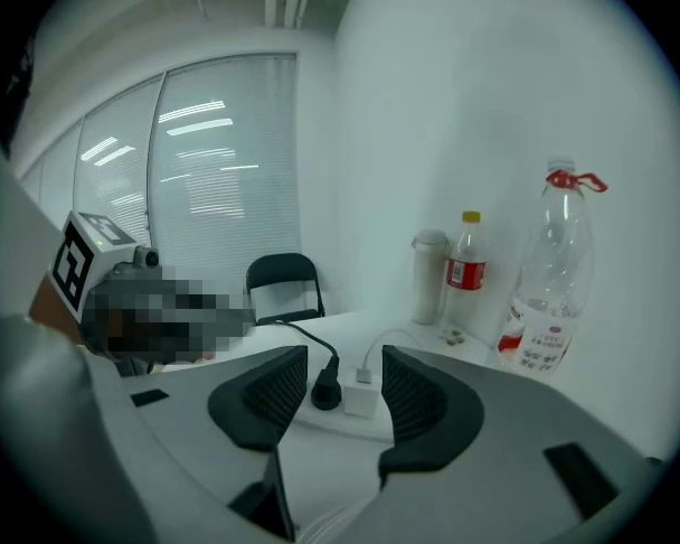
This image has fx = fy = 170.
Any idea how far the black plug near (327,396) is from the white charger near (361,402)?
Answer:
It comes to 4.5 cm.
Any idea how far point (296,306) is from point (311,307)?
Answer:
It comes to 10.9 cm.
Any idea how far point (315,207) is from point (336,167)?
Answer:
It comes to 30.0 cm.
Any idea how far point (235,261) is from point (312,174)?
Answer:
It comes to 79.3 cm.
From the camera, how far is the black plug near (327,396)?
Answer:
I'd estimate 17.4 cm.
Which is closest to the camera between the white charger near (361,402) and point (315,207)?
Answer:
Going with the white charger near (361,402).
